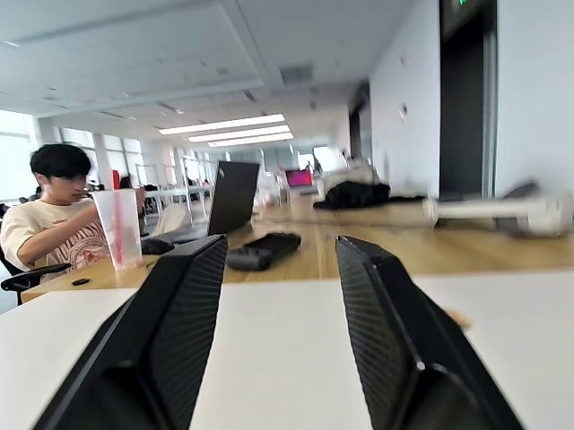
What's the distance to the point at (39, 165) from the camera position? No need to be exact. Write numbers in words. ninety centimetres
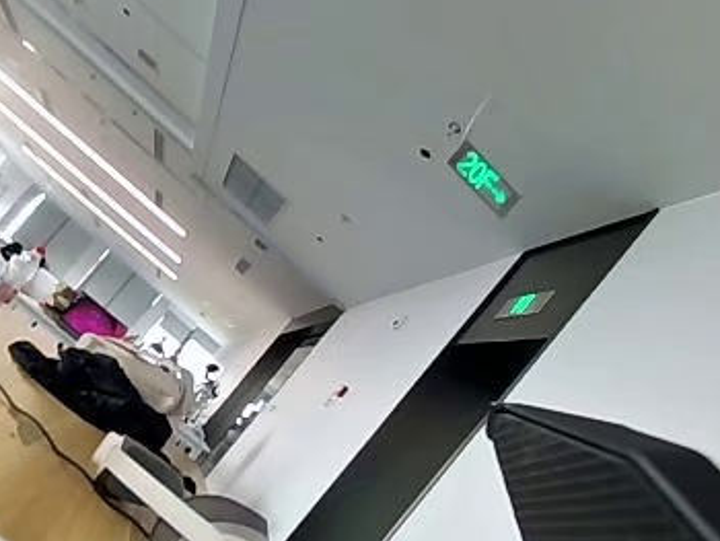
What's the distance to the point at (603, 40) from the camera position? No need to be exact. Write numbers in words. two hundred two centimetres
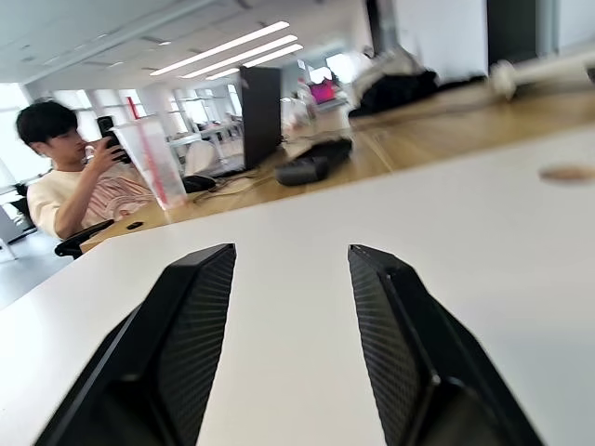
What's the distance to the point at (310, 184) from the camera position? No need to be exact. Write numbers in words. forty-nine centimetres
